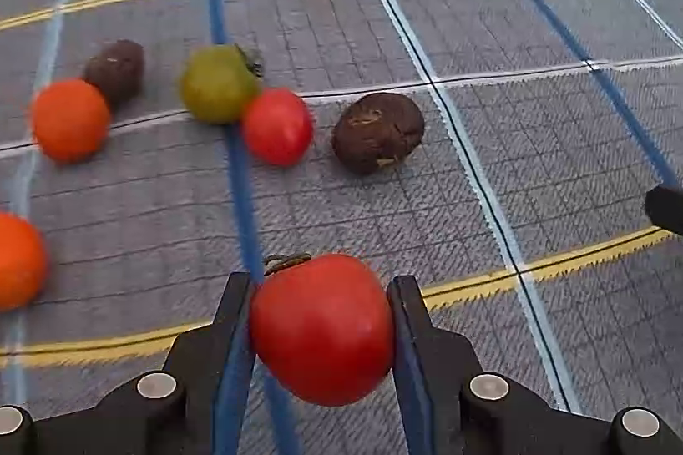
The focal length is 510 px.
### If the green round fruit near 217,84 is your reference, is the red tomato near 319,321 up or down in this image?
Down.

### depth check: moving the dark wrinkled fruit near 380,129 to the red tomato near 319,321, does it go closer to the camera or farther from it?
Closer.

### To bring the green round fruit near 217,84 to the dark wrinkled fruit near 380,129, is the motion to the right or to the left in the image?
Right.

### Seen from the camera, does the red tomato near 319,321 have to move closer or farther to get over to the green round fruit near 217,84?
Farther.

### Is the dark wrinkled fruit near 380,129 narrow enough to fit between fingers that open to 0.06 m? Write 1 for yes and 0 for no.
1

